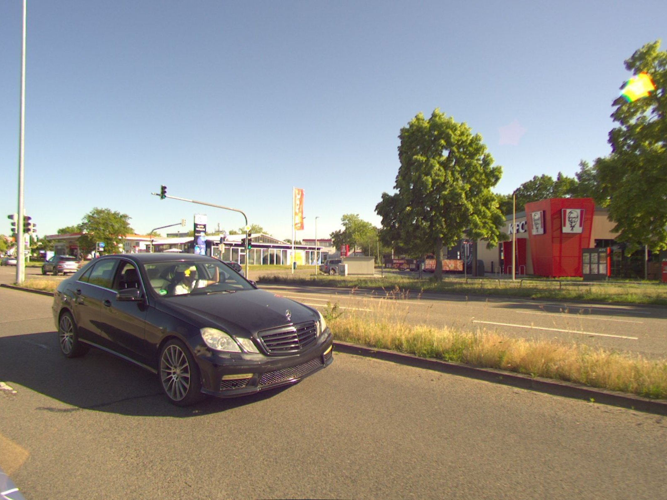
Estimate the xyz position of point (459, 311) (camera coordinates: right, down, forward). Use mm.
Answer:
(3691, 1746, 12547)

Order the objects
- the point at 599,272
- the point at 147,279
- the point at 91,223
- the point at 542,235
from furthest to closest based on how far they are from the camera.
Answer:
the point at 91,223, the point at 542,235, the point at 599,272, the point at 147,279

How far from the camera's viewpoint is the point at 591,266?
1227 inches

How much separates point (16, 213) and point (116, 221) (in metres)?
45.4

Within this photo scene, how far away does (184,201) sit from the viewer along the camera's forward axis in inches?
1083

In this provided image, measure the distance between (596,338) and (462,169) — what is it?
19579 mm

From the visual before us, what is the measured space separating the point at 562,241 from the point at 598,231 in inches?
127

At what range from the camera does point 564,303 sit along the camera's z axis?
1784cm

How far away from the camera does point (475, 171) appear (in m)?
27.2

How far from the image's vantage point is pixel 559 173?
76.1 metres

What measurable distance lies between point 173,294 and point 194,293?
25 cm

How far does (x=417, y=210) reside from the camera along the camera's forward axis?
1012 inches

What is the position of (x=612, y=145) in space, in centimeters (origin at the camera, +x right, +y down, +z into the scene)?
(1407, -516, 2204)

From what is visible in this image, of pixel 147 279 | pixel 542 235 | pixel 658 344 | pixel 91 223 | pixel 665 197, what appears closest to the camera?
pixel 147 279

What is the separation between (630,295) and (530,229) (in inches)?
625

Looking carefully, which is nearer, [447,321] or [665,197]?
[447,321]

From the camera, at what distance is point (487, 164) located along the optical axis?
87.2 ft

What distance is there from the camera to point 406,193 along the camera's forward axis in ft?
85.3

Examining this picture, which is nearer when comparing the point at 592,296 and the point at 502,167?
the point at 592,296

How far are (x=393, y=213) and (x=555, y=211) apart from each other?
1289 cm

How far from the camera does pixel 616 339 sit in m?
7.98

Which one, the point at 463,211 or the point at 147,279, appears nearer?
the point at 147,279

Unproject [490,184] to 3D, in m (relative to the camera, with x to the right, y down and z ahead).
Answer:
(9.81, -4.02, 26.85)
